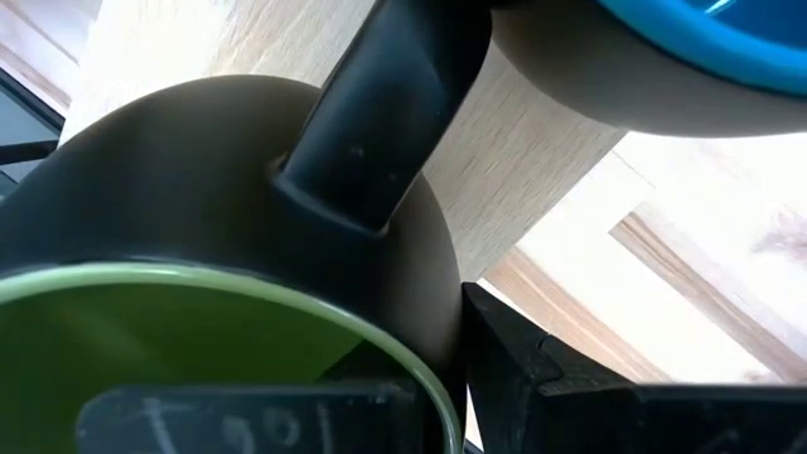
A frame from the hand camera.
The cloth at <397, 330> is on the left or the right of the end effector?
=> can't see any cloth
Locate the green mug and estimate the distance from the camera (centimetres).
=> <189, 252>, 5.4 cm
